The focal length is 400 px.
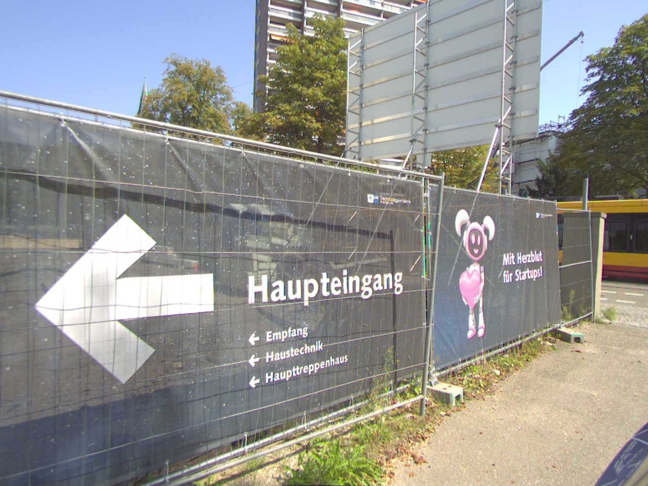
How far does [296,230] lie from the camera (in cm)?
275

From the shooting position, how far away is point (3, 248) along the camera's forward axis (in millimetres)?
1666

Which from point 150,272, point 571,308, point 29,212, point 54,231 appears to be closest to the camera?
point 29,212

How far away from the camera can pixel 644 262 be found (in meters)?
16.1

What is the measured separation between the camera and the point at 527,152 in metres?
41.2

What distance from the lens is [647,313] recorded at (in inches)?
337

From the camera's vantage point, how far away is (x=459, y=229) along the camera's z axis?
4.21 metres

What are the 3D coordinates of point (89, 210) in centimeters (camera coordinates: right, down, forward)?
(-114, -15, 195)

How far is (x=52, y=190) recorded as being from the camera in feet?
6.06

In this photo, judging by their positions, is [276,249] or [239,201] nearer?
[239,201]

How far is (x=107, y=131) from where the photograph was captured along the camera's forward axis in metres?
1.96

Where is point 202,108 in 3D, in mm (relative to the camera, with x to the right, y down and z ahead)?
(-671, -715, 2212)

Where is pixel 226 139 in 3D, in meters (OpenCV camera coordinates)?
(-0.55, -0.56, 2.26)

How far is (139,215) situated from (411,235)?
92.1 inches

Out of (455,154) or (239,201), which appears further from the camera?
(455,154)

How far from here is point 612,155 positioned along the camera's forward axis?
2192cm

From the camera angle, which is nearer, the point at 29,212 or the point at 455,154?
the point at 29,212

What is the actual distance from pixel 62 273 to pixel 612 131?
26.9 m

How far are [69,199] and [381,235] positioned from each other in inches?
86.9

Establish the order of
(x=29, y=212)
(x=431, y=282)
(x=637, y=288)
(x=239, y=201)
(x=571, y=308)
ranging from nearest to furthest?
(x=29, y=212)
(x=239, y=201)
(x=431, y=282)
(x=571, y=308)
(x=637, y=288)

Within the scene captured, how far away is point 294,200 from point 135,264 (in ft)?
3.59

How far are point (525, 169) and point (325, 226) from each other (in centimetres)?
4436

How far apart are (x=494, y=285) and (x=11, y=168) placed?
14.8 feet
